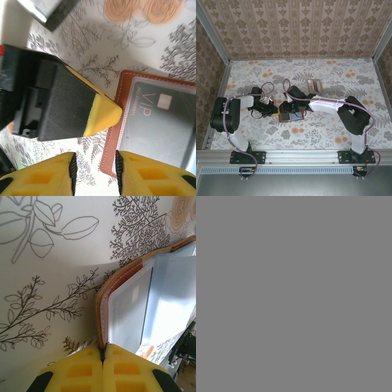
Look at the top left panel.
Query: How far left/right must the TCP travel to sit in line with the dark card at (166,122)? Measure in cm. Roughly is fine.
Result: 6 centimeters to the right to line up with the dark card at (166,122).
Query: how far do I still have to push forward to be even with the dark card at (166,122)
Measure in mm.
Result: 35 millimeters forward.
